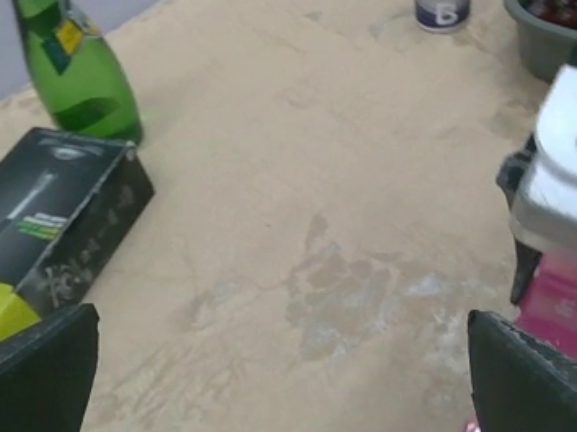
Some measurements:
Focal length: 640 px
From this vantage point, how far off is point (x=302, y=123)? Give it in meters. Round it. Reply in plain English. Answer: Looking through the camera, point (x=302, y=123) is about 0.53 meters away.
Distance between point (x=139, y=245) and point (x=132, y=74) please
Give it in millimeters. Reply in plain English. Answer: The Euclidean distance from point (x=139, y=245) to point (x=132, y=74) measures 223 millimeters.
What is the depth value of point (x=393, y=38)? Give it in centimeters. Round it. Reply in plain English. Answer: The z-distance from the camera to point (x=393, y=38) is 58 centimeters.
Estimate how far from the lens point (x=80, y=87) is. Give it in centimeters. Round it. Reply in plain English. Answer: In this image, the depth of point (x=80, y=87) is roughly 48 centimeters.
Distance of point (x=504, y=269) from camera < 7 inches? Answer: no
